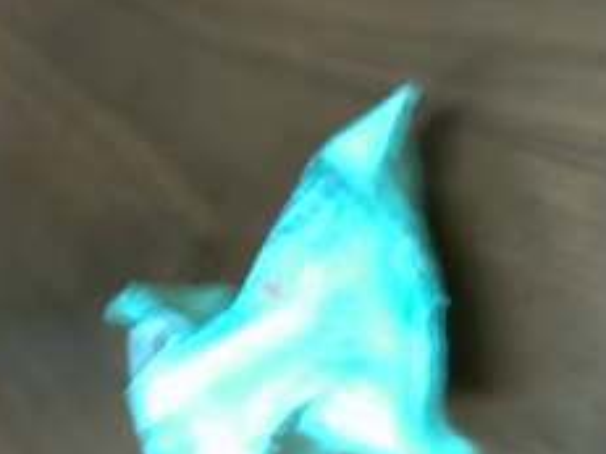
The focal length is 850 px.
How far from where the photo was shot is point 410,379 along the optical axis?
0.532ft

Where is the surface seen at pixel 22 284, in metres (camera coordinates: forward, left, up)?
(0.338, 0.104, -0.022)

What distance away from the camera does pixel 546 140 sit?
0.179m

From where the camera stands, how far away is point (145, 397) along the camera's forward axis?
226 millimetres

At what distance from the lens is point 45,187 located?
33.2 centimetres

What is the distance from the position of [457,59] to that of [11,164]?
0.214 meters

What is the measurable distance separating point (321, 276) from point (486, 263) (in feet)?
0.124

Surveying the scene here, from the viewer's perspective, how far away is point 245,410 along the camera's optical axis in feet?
0.646

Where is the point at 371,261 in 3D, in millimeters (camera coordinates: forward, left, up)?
(174, -14, -7)

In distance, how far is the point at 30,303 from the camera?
1.096ft

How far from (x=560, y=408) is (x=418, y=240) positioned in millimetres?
46

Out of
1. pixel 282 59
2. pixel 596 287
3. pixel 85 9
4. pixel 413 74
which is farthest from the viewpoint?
pixel 85 9

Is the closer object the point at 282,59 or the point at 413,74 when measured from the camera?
the point at 413,74

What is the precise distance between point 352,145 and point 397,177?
1.2 cm

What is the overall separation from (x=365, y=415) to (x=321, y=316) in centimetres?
2.4

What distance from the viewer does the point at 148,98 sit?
288mm

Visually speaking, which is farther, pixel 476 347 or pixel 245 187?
pixel 245 187

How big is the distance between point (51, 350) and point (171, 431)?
0.119 meters

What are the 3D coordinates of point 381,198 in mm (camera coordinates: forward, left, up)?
(184, -17, 6)

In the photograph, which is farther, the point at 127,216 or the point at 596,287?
the point at 127,216

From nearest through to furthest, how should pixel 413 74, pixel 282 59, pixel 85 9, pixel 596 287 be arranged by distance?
1. pixel 596 287
2. pixel 413 74
3. pixel 282 59
4. pixel 85 9

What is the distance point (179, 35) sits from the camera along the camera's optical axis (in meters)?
0.278

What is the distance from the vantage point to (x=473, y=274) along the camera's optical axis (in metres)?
0.190
